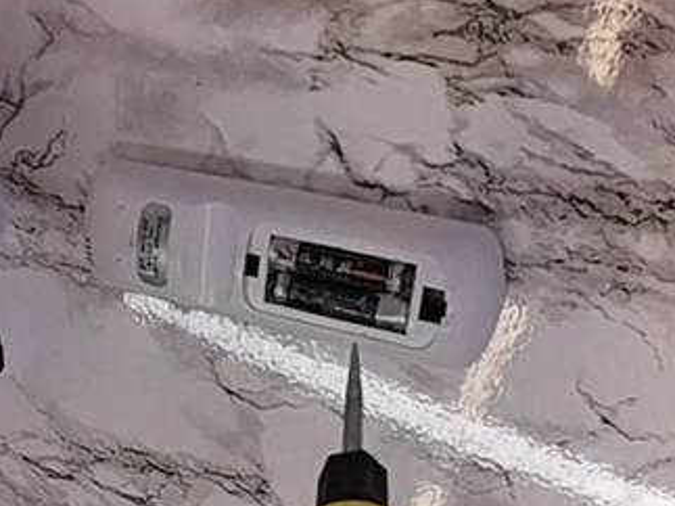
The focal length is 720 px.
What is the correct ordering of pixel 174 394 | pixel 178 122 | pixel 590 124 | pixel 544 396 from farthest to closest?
pixel 174 394, pixel 178 122, pixel 544 396, pixel 590 124

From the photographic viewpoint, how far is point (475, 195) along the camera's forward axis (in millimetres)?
214

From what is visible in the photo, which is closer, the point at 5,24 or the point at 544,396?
the point at 544,396

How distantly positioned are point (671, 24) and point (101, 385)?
9.50 inches

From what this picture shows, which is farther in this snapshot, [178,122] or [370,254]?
[178,122]

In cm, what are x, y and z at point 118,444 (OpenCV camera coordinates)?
(-9.0, 7.8, 27.8)

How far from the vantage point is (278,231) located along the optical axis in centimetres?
21.6

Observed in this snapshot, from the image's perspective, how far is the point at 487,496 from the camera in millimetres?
232

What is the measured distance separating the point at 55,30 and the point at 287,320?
0.466 ft

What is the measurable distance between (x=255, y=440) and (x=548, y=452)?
10.4 cm

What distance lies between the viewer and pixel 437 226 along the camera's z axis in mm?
207

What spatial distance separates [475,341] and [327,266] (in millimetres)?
49

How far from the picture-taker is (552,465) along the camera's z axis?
0.222 metres

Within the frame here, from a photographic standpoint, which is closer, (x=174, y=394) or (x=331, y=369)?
(x=331, y=369)

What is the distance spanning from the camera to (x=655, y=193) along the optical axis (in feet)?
0.645

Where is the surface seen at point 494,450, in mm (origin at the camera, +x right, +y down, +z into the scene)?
(52, 65, 228)

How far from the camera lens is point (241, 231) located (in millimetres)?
218

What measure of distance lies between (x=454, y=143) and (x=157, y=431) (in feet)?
0.517

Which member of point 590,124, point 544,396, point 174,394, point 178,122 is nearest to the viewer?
point 590,124

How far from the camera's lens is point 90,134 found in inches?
9.96

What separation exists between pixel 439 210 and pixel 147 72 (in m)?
0.112

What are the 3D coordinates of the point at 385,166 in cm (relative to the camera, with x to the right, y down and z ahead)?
(1.5, -2.7, 22.1)

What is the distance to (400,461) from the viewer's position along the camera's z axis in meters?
0.239
